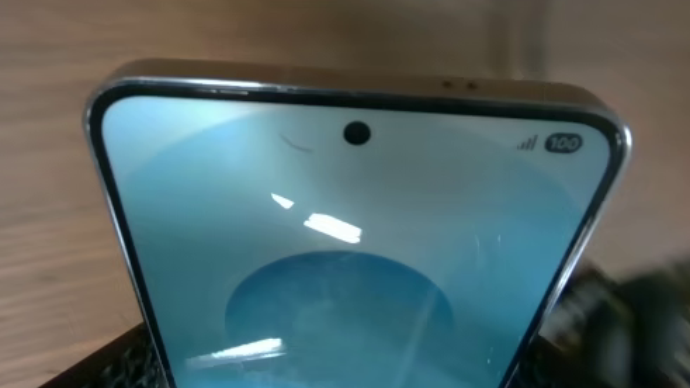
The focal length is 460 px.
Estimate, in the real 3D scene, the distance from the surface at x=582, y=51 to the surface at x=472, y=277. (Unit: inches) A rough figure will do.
around 8 inches
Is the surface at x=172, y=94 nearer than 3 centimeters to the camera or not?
no
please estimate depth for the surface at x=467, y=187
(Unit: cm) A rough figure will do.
around 6 centimeters
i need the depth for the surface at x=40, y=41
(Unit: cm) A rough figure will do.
around 13 centimeters
